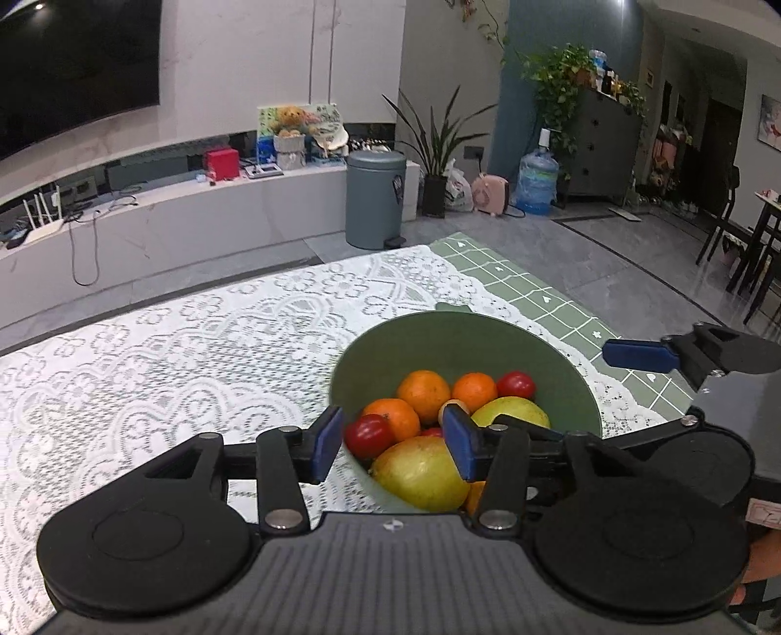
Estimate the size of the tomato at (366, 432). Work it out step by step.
Actual span ≈ 2.8 cm
Endpoints: (357, 419), (380, 453)
Span in pixels = √((380 − 357)² + (453 − 419)²) = 41 px
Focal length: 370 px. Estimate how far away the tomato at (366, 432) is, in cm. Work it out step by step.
Distance = focal length × actual span / span in pixels = 370 × 2.8 / 41 = 25.3 cm
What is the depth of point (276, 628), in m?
0.034
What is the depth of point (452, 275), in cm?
54.2
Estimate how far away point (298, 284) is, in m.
0.490
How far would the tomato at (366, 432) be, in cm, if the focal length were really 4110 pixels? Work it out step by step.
Distance = focal length × actual span / span in pixels = 4110 × 2.8 / 41 = 280.7 cm
